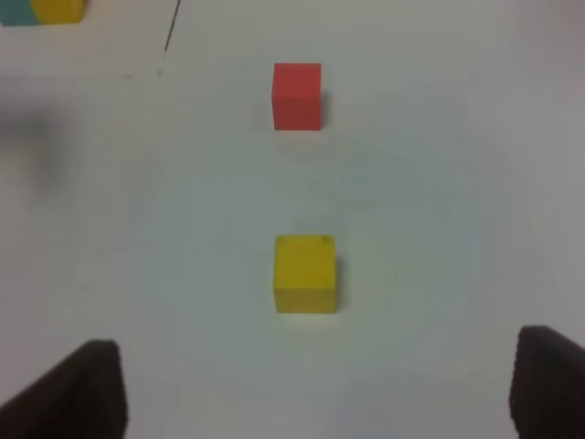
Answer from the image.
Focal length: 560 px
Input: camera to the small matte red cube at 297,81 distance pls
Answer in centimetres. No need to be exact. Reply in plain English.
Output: The small matte red cube at 297,81 sits about 46 cm away.
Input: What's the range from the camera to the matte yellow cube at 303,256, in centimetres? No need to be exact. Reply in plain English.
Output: Its depth is about 36 cm.
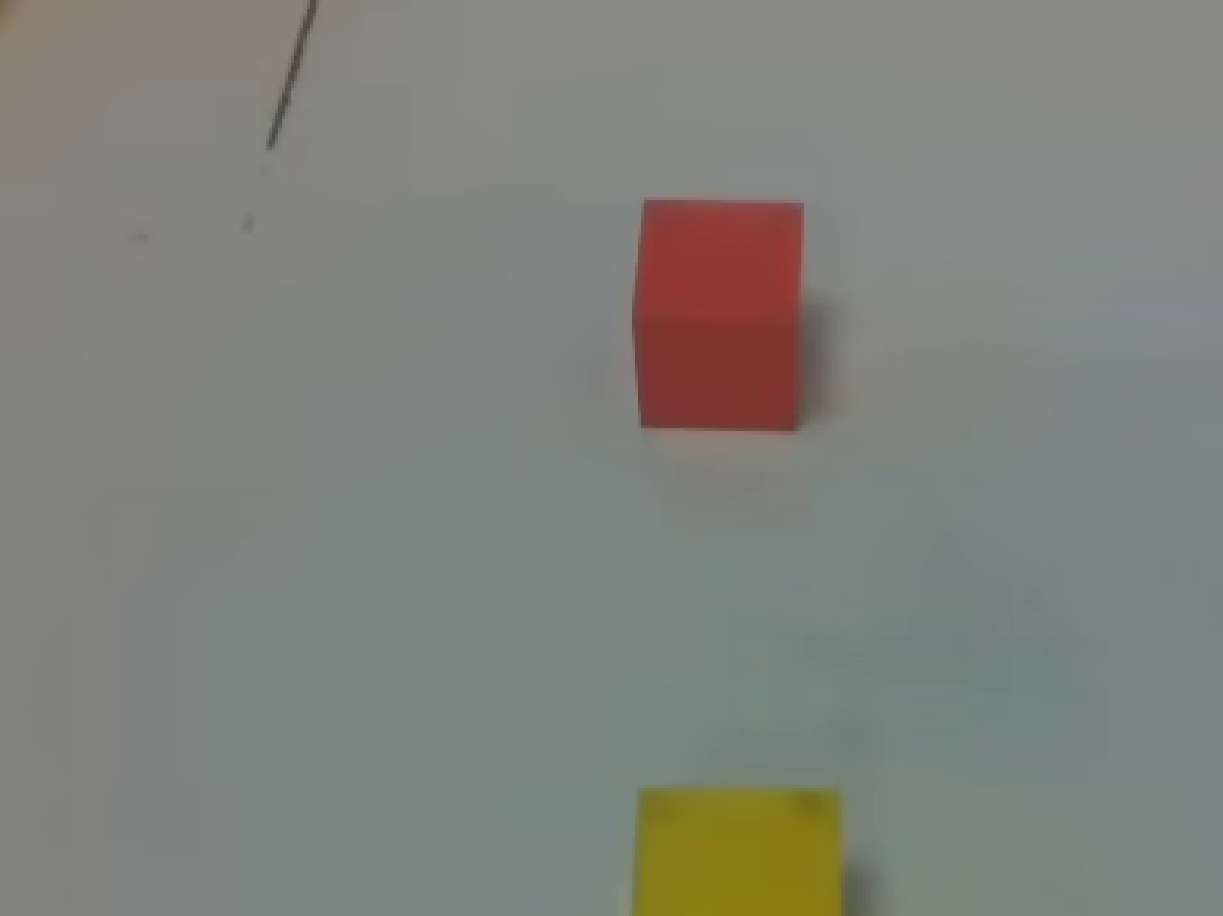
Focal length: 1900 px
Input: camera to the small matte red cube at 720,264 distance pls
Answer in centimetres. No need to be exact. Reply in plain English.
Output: The small matte red cube at 720,264 sits about 46 cm away.
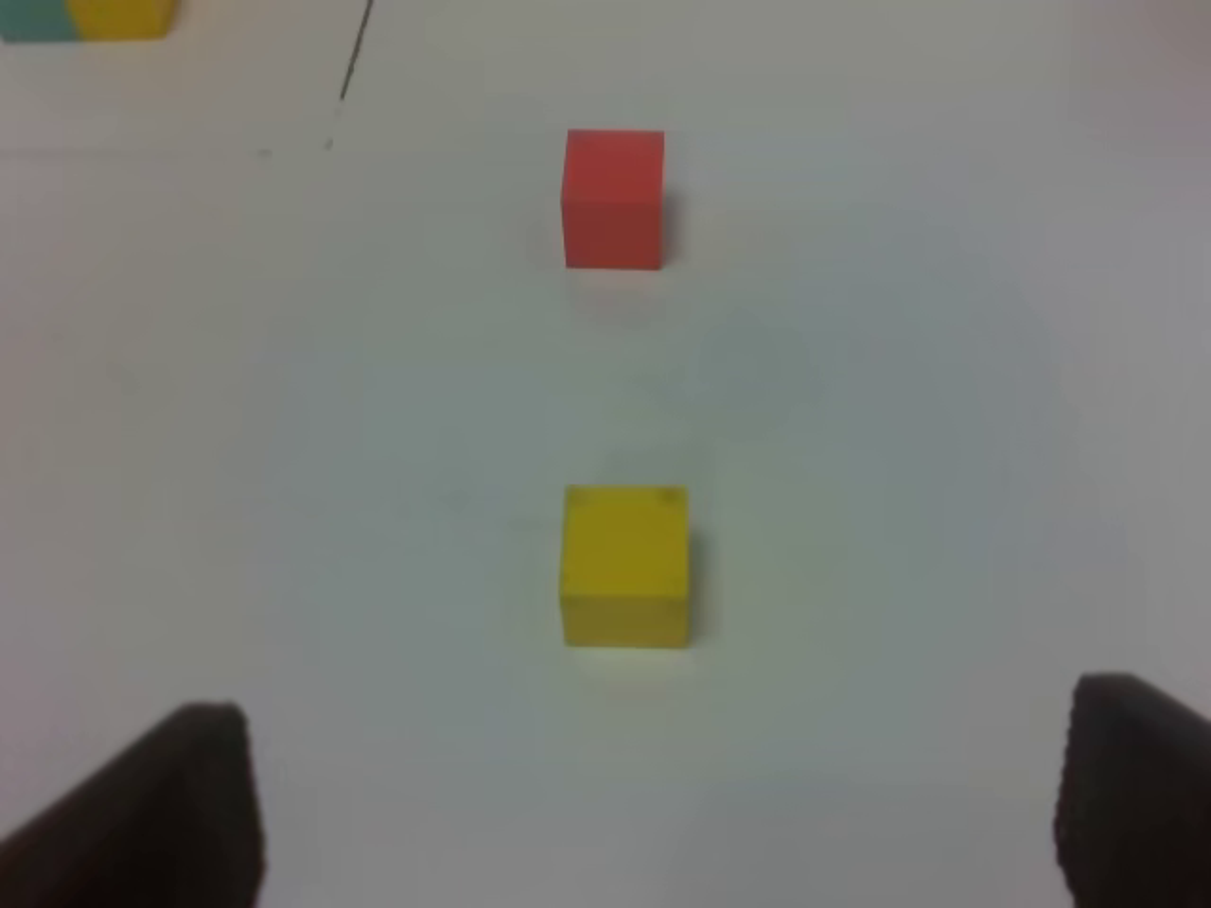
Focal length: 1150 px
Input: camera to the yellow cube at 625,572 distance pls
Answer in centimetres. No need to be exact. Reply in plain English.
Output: The yellow cube at 625,572 sits about 35 cm away.
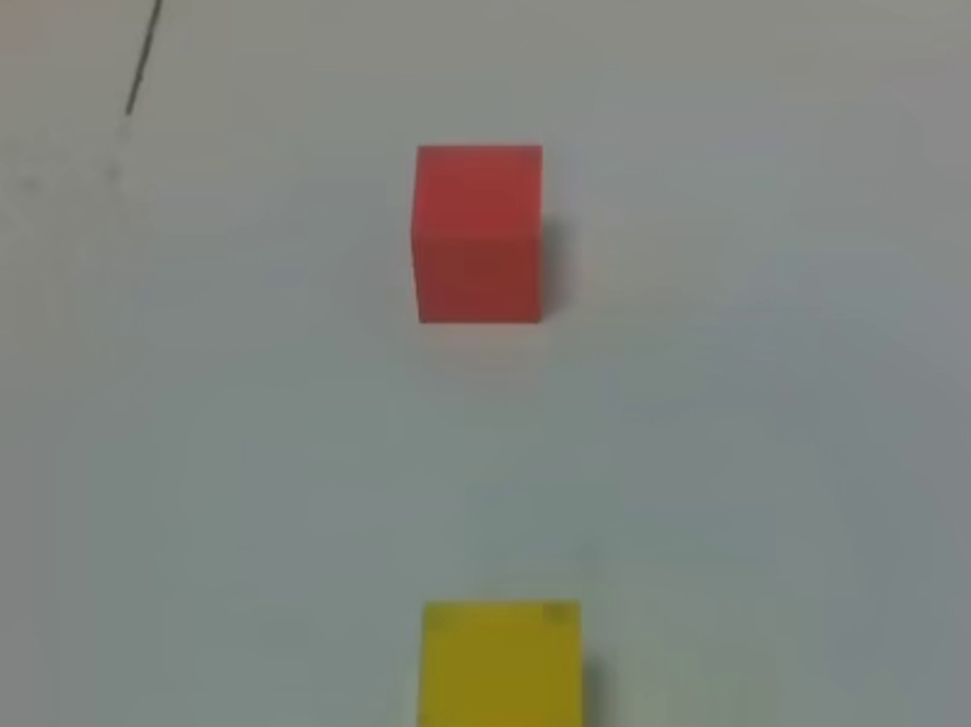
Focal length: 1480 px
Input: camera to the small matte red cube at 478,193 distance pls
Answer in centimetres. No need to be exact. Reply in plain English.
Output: The small matte red cube at 478,193 sits about 46 cm away.
